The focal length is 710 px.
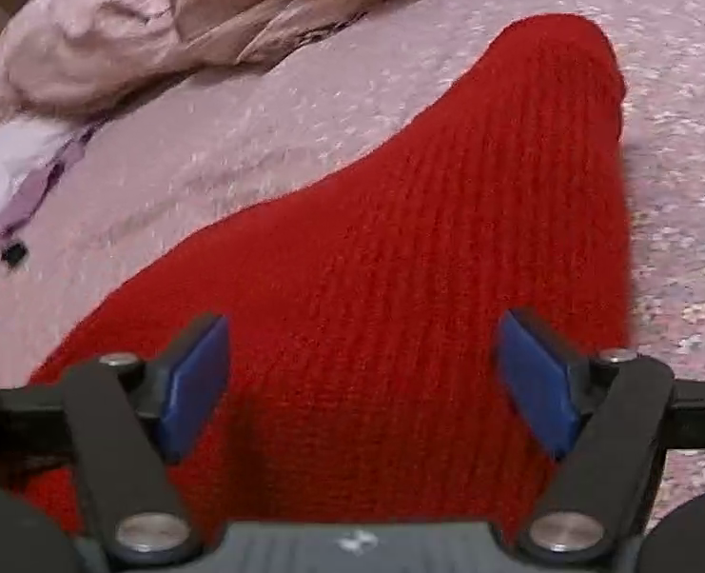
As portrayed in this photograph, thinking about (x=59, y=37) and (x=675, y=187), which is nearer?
(x=675, y=187)

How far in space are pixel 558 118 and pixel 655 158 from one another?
0.12 metres

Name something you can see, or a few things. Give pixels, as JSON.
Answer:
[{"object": "garment", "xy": [380, 257]}]

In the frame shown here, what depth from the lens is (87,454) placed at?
0.07 meters

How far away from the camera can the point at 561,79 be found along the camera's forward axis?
22.4cm

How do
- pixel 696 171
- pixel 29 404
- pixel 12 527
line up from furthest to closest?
pixel 696 171 → pixel 29 404 → pixel 12 527

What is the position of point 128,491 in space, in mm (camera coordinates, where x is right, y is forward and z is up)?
(-23, 68, -22)

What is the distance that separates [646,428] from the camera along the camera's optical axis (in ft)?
0.26

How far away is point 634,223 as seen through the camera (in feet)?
0.92

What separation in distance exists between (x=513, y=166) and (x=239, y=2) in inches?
22.89

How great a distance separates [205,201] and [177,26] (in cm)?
32.7

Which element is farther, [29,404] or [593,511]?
[29,404]

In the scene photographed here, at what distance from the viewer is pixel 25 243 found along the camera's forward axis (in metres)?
0.66

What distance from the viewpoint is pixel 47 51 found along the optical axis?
0.88 meters

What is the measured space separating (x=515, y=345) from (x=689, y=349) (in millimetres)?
133

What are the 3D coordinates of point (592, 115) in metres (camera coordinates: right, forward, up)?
(0.079, 0.219, 0.054)

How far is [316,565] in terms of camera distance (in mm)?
58

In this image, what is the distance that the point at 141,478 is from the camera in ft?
0.23
